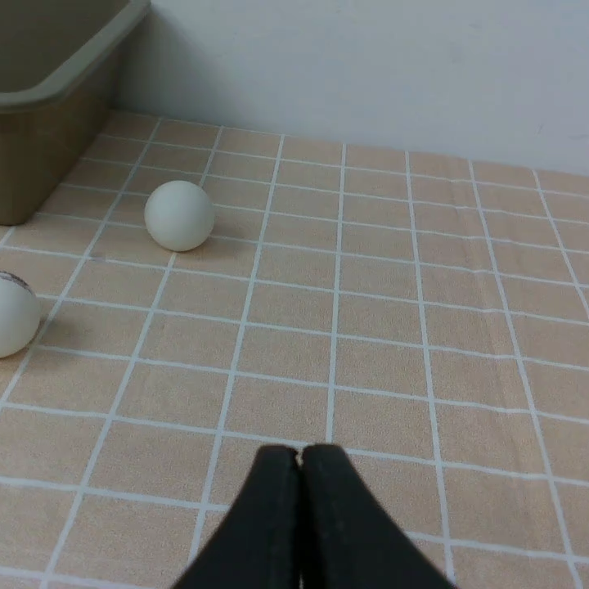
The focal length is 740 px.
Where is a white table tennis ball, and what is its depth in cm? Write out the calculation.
Position in the image: (177, 211)
Endpoints: (154, 190), (204, 240)
Apparent size = sqrt((204 - 154)^2 + (240 - 190)^2) = 71 px
Physical size: about 3.9 cm
Distance from the camera = focal length * physical size / apparent size = 740 * 3.9 / 71 = 40.6 cm
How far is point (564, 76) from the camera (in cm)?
53.5
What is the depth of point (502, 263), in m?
0.462
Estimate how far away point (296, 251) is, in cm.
45.0
